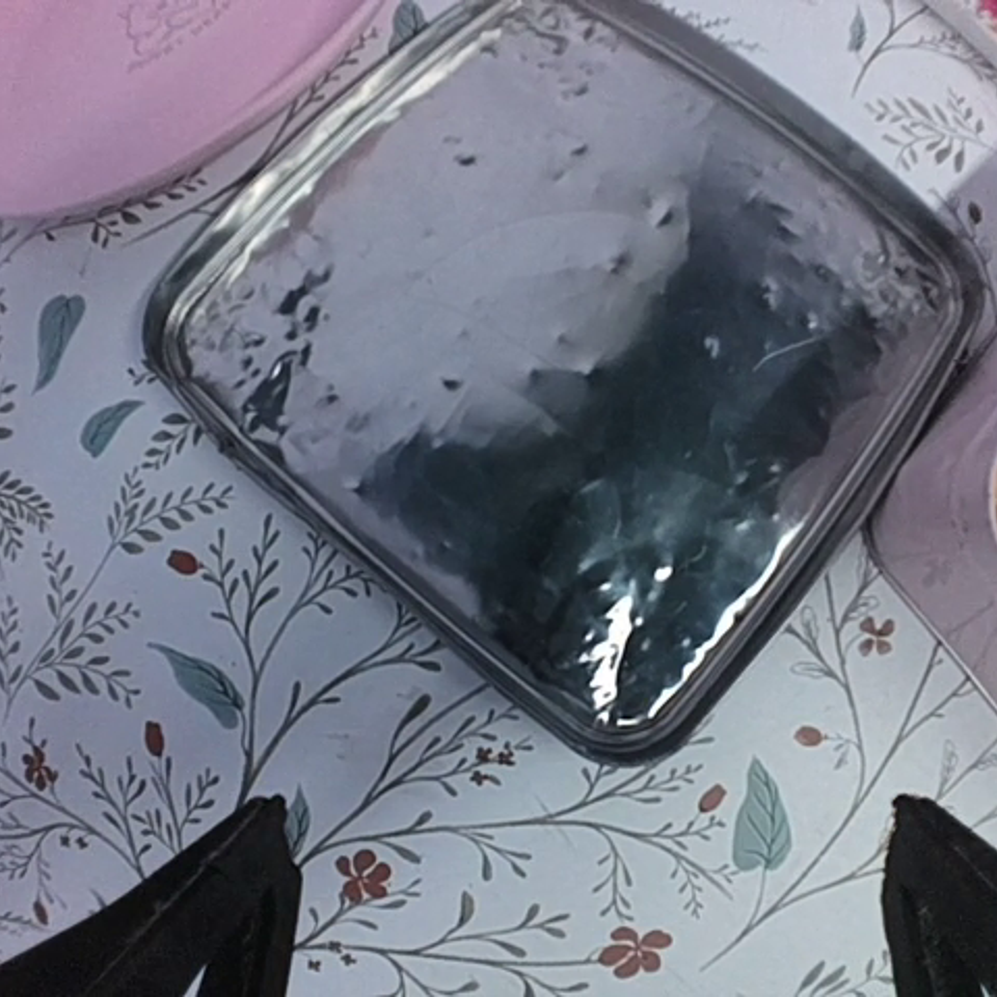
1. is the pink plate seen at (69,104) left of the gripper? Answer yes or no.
Yes
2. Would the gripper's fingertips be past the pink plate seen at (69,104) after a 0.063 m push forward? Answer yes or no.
No
